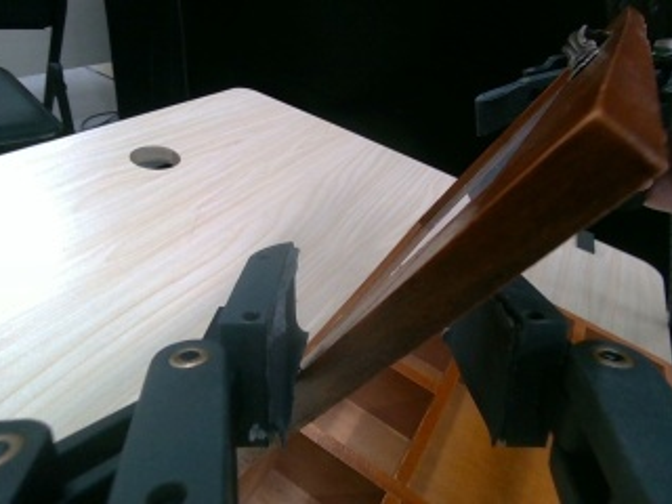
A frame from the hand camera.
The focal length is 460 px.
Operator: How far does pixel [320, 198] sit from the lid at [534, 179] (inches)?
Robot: 16.9 inches
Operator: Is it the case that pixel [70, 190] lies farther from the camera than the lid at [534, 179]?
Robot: Yes
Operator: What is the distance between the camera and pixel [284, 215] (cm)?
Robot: 44.0 centimeters
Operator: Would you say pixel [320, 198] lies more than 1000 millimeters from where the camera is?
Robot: No
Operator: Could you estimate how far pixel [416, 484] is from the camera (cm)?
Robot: 25.8 centimeters
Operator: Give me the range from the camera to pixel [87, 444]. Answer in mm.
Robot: 61 millimeters
